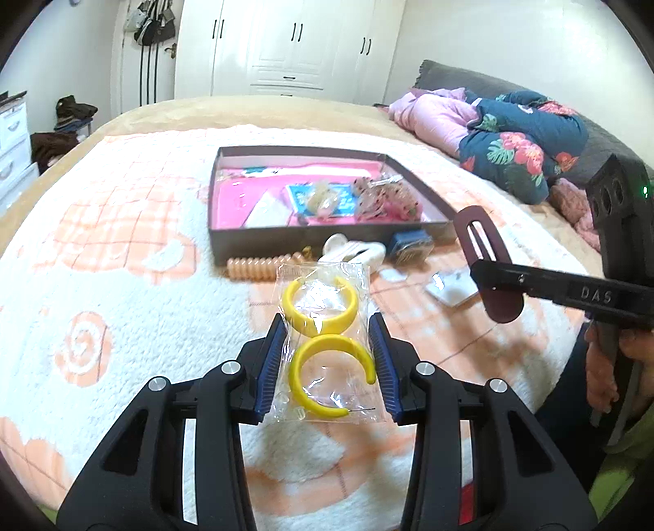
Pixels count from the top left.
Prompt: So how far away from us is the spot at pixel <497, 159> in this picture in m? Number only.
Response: 0.610

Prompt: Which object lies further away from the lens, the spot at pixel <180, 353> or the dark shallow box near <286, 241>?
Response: dark shallow box near <286, 241>

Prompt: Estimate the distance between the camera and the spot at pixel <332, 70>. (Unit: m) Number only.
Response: 2.172

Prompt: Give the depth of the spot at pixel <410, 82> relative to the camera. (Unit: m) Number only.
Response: 2.118

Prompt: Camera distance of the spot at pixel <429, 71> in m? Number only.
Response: 1.632

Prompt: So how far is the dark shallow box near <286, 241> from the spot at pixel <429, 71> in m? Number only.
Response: 2.381

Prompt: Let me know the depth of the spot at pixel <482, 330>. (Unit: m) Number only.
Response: 0.195

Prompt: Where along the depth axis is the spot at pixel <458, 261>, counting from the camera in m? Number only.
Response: 0.281

